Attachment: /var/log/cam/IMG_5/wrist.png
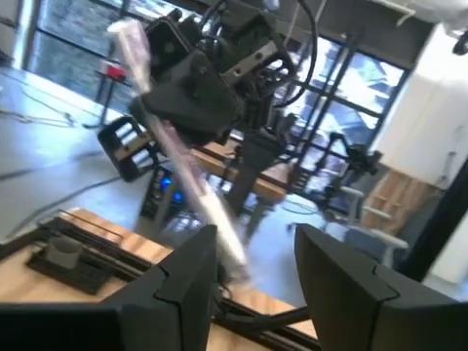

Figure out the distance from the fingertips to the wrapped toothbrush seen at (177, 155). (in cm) 11.6 centimeters
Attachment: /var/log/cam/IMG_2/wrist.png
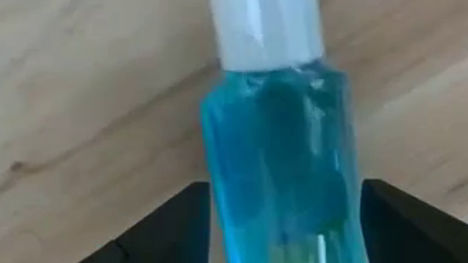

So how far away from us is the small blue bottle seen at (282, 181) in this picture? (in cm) 10.0 centimeters
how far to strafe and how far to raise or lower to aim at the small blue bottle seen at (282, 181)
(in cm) left by 0.3 centimeters, up by 0.7 centimeters
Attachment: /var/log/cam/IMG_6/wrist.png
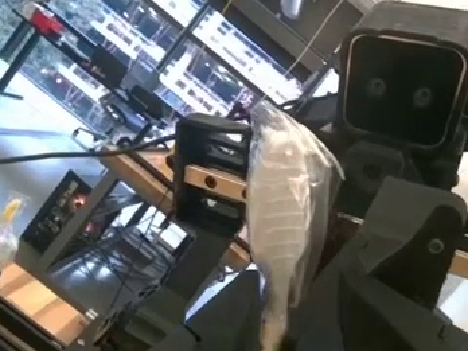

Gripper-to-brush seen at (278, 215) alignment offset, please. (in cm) left by 0.7 centimeters, up by 1.9 centimeters
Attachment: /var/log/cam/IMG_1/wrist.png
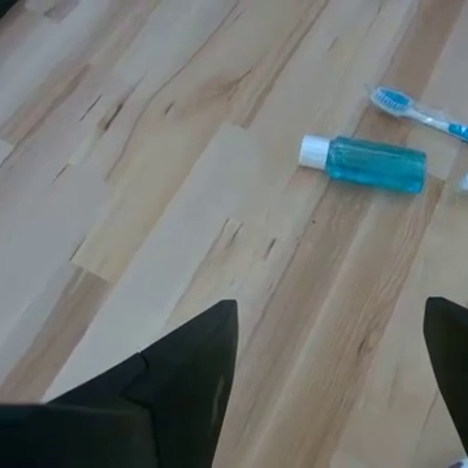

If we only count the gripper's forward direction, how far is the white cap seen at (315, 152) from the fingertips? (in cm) 20.9 centimeters
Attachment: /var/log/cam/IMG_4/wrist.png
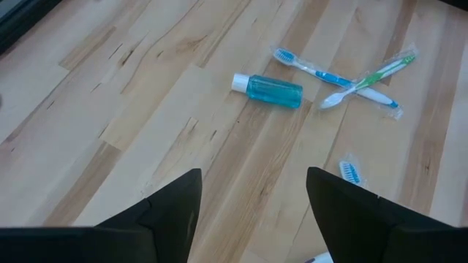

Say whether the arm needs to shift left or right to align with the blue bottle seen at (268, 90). right
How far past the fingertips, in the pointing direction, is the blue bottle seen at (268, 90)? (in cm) 20.6 centimeters
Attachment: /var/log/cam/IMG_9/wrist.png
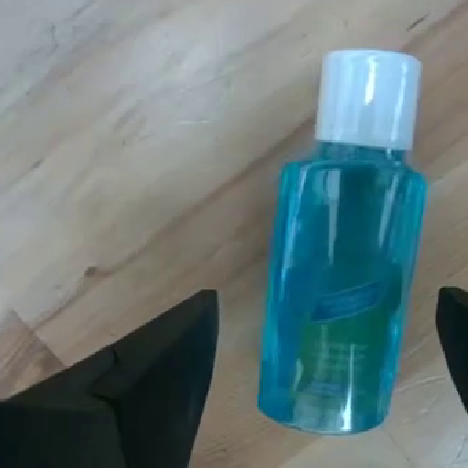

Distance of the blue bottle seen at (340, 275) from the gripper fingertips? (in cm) 1.3 centimeters
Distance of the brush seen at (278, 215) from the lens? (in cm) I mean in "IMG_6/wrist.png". 10.0 centimeters
